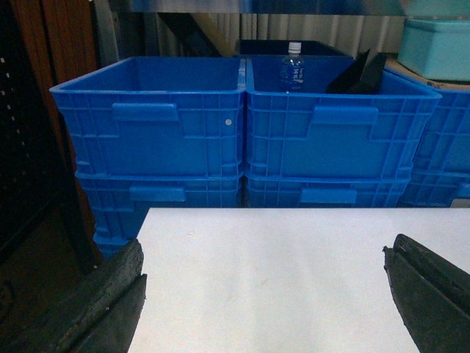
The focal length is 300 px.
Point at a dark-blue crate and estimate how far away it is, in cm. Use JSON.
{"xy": [149, 115], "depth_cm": 46.5}
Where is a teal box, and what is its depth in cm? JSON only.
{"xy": [435, 51], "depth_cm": 56.0}
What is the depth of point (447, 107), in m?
0.514
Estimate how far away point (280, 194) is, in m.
0.567
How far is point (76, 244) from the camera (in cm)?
109.3
